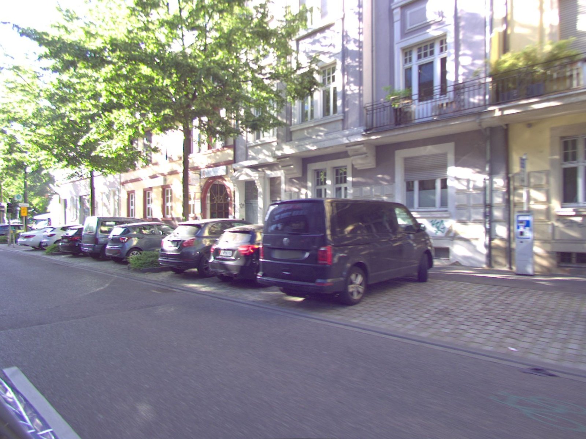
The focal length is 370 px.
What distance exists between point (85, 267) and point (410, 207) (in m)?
12.1

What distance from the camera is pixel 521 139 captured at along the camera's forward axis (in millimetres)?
10163

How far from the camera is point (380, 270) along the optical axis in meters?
7.15

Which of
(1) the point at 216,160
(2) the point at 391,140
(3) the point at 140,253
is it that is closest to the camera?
(2) the point at 391,140

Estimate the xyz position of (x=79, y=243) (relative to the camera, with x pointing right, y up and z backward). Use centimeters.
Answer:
(-900, -100, -1576)

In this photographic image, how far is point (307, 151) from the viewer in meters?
14.5

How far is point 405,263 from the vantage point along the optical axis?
7731 millimetres

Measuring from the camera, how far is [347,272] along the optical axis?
627cm

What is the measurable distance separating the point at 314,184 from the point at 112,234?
27.0 feet

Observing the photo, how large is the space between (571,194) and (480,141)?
9.04 feet

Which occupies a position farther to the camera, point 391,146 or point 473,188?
point 391,146

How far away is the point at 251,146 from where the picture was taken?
59.9 feet

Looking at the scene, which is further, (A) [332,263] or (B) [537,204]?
(B) [537,204]

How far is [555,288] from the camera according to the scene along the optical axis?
7.72 m

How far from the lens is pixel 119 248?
1349 cm

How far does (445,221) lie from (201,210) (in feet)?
45.9

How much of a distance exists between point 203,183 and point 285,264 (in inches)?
618

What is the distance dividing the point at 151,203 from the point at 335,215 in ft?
72.1

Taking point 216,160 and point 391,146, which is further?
point 216,160

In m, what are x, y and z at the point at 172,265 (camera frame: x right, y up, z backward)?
(-3.29, -1.20, -10.10)

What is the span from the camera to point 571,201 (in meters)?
9.57

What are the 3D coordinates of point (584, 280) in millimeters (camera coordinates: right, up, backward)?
(7119, -1445, -8697)

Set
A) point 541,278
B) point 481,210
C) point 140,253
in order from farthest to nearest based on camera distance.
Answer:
1. point 140,253
2. point 481,210
3. point 541,278
